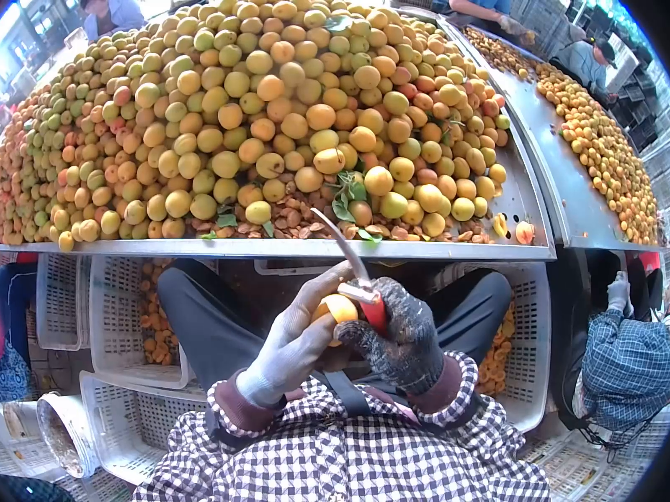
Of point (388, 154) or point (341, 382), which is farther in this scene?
point (388, 154)

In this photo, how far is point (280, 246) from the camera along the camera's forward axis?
364mm

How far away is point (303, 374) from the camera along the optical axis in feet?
0.676

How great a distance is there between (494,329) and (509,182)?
0.358 meters

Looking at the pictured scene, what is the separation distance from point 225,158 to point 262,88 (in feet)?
0.431

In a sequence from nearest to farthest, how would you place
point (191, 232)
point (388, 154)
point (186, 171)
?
point (186, 171), point (191, 232), point (388, 154)

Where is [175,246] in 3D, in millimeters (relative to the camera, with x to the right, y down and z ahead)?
(-253, -8, 354)

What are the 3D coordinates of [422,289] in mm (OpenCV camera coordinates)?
(290, 127, 812)

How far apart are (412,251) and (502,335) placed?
1.869 feet

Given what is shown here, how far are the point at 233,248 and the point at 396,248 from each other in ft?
0.797

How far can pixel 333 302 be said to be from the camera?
0.731 ft

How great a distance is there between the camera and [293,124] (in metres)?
0.382

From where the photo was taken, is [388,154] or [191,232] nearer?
[191,232]

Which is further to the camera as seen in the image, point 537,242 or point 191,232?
point 537,242

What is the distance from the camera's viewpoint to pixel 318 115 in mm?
372

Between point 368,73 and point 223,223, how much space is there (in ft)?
1.203

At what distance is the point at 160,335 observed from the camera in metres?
0.704

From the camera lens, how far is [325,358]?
0.241 m

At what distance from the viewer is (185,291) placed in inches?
13.34

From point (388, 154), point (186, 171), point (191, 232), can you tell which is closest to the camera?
point (186, 171)

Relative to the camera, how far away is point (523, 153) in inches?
18.70

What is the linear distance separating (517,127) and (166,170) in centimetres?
81.8

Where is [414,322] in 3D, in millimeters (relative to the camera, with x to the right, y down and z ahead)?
(65, 57, 195)
